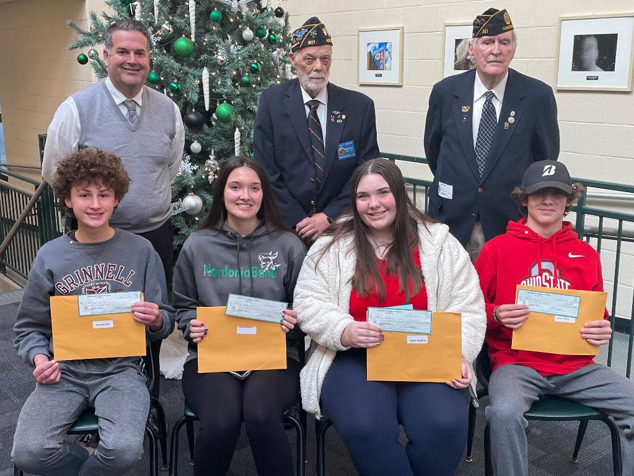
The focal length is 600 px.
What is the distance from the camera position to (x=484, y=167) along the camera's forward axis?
267 centimetres

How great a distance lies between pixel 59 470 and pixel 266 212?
1.17 metres

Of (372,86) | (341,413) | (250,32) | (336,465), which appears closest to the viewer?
(341,413)

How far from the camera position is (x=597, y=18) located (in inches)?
158

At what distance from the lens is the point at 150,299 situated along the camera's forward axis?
2.28 m

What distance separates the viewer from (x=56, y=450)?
77.3 inches

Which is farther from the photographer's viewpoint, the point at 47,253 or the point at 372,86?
the point at 372,86

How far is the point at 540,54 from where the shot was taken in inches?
171

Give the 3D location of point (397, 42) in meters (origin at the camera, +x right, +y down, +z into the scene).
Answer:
(0.70, -1.69, 5.20)

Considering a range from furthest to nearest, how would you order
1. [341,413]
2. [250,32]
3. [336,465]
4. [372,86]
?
[372,86] > [250,32] > [336,465] > [341,413]

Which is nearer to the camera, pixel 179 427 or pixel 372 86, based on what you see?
pixel 179 427

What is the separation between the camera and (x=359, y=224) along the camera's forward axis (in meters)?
2.31

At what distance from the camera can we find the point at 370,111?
2.89 metres

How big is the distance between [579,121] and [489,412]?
2.88 m

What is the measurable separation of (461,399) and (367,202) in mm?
773

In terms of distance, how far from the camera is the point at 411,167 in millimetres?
5307

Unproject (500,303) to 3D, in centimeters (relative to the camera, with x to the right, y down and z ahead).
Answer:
(71, 25, 235)

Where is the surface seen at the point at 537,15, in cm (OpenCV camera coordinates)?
(158, -160, 431)

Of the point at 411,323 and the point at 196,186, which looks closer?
the point at 411,323

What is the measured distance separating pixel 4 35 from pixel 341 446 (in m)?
7.86

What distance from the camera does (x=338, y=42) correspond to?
569cm

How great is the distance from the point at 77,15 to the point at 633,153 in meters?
5.69

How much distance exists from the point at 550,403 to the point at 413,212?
862 mm
